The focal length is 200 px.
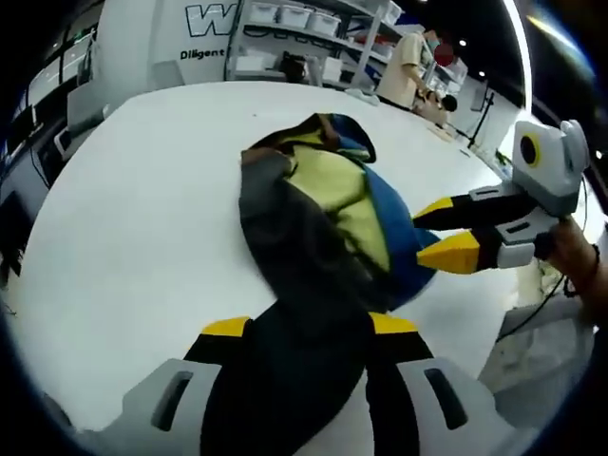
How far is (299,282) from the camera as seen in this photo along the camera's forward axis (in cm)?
15.2

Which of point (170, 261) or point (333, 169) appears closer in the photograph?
point (170, 261)

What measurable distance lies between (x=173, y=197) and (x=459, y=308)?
355 mm

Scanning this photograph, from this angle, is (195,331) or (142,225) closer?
(195,331)

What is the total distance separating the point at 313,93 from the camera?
29.34 inches

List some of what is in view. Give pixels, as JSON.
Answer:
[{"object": "white bench", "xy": [133, 209]}, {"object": "person", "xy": [408, 66]}]

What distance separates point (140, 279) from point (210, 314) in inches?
2.87

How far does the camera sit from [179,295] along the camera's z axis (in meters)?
0.126

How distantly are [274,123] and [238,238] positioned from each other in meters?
0.311

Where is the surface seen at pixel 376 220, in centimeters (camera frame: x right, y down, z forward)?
(6.1, -0.6, 17.1)

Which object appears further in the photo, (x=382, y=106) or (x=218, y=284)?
(x=382, y=106)

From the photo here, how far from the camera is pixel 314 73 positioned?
1.319 metres

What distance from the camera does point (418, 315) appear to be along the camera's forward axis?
0.160 metres

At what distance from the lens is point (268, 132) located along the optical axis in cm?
34.3

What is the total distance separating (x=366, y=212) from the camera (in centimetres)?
17.9

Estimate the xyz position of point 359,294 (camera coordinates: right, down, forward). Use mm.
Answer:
(41, 53, 151)

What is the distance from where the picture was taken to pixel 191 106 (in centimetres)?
40.3

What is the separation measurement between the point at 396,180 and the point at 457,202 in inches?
8.00
